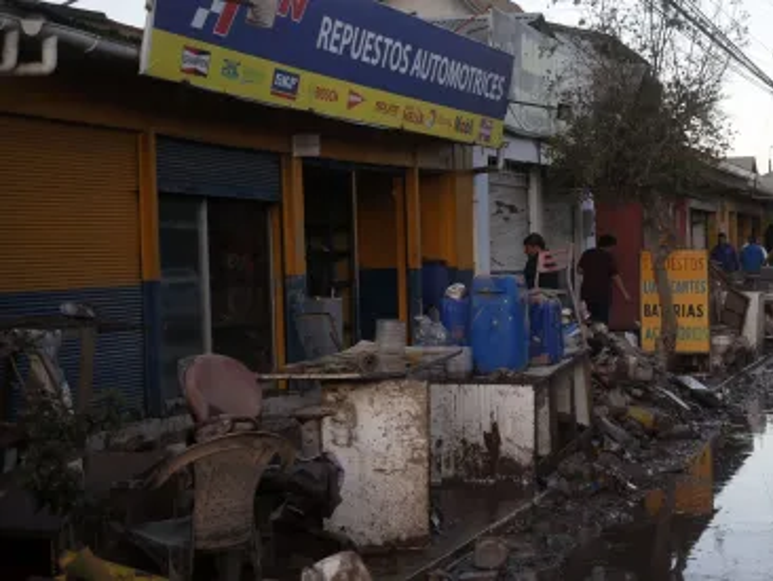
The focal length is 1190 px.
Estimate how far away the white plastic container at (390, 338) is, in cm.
764.8
